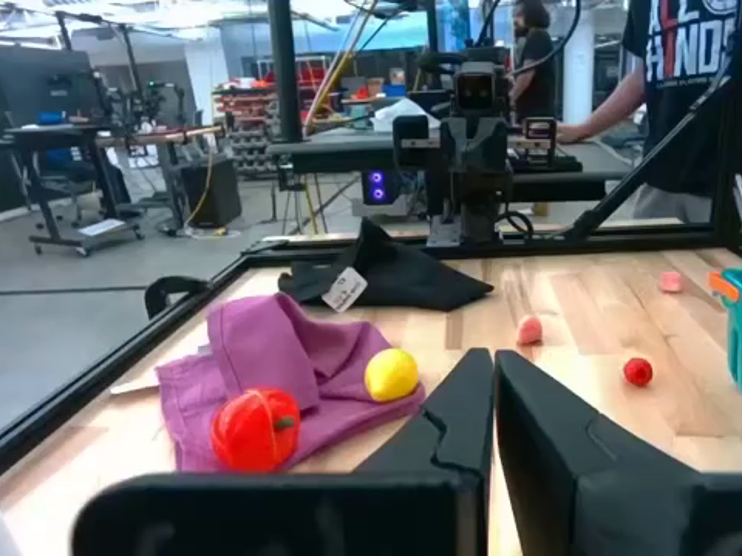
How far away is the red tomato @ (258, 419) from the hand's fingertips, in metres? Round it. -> 0.27 metres
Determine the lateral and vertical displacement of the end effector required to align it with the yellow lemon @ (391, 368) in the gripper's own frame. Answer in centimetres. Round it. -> Left 6 centimetres and down 15 centimetres
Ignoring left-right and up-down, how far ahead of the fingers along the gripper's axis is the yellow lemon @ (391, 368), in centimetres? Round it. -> 26 centimetres
